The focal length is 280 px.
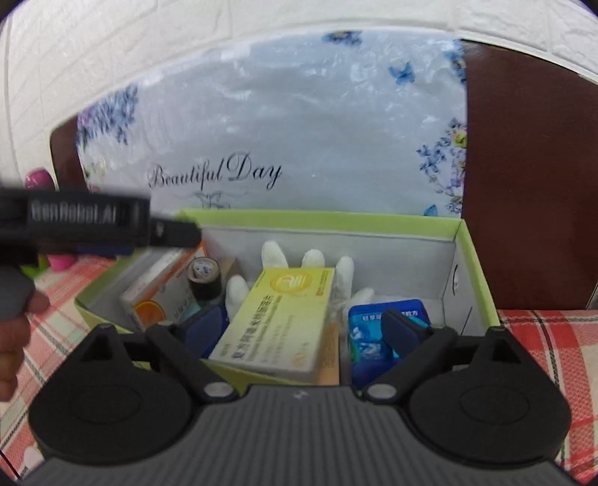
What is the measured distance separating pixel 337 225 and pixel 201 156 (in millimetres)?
147

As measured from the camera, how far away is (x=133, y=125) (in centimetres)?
25.8

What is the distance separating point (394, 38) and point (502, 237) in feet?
0.618

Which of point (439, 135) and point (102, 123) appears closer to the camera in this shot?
point (439, 135)

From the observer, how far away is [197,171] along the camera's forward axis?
262mm

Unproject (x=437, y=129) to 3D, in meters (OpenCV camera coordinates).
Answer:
(0.105, -0.085, 0.181)

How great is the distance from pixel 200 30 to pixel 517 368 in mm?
338

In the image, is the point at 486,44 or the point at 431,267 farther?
the point at 431,267

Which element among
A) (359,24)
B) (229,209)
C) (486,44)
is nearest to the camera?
(486,44)

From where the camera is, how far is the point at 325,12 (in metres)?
0.178

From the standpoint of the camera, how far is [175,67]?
0.719 feet

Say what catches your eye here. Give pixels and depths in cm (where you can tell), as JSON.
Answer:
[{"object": "black tape roll", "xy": [203, 278], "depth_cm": 23.0}, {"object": "green box", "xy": [479, 277], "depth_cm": 14.0}, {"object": "brown headboard", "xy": [530, 187], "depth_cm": 17.0}, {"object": "yellow medicine carton", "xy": [280, 317]}, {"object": "pink bottle", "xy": [37, 180]}, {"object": "orange-and-white carton", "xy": [157, 295], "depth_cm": 21.7}]

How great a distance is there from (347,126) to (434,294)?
0.555 feet

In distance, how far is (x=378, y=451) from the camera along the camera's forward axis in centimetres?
3.8

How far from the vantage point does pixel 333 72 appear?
0.184 m

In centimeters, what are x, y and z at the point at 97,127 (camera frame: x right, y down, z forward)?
(-27.1, -15.4, 27.6)

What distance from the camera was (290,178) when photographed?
23.6 cm

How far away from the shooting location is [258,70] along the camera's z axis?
0.199 meters
